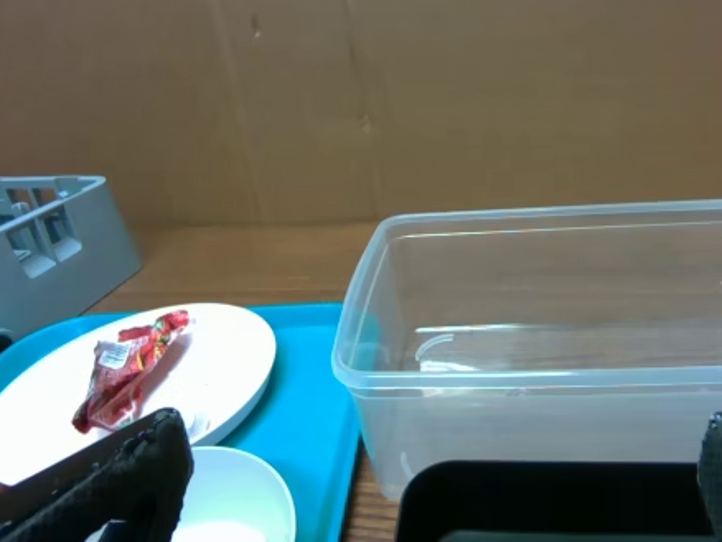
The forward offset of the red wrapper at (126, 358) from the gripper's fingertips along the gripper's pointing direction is 252 millimeters.
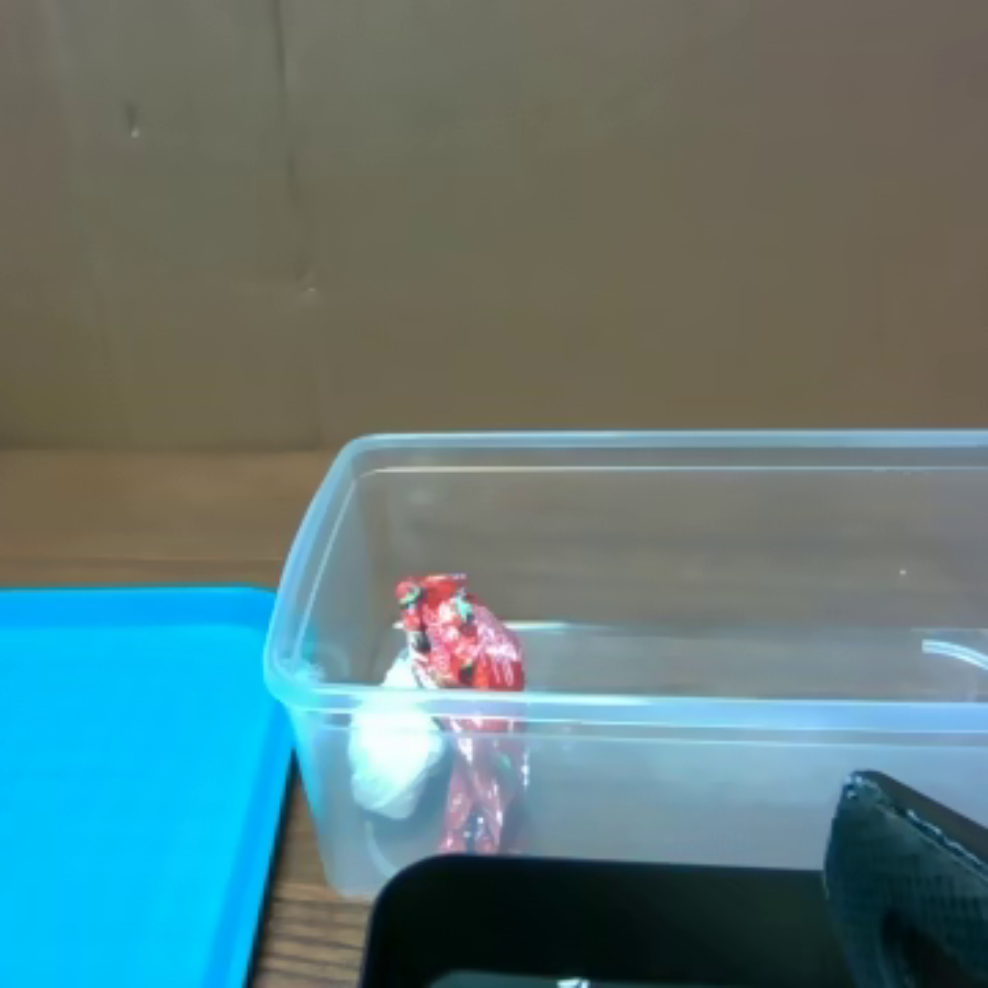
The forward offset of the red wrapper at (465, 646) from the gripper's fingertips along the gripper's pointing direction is 233 millimeters.
